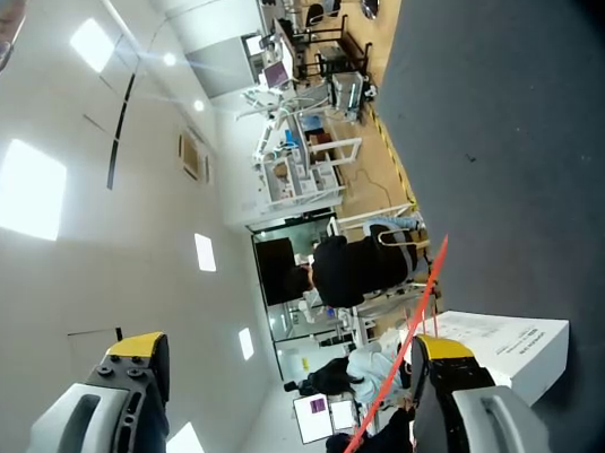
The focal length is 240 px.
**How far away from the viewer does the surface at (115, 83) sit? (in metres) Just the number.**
1.702

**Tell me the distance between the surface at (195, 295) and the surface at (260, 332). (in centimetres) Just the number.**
304.2

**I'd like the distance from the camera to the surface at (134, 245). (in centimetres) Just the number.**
191.8

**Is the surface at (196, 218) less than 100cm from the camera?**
No.

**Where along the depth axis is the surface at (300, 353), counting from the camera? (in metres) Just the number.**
5.341

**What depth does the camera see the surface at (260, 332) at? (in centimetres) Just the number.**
543.5

